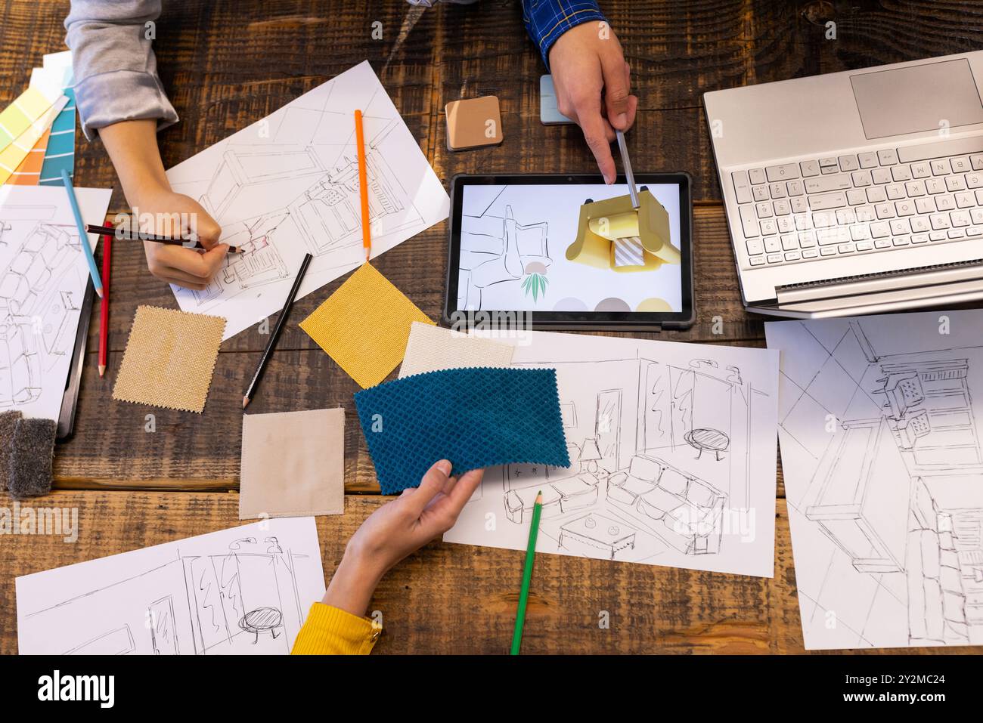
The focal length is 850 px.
Q1. Estimate the camera's range to point x=660, y=104. Give it in inches.
A1. 34.3 inches.

Q2. Range to the blue fabric swatch at x=461, y=422? Give it in inches.
A2. 31.0 inches.

Q3. At what distance from the camera does the black pencil at x=276, y=330 appear? Give it in inches.
A3. 33.1 inches.

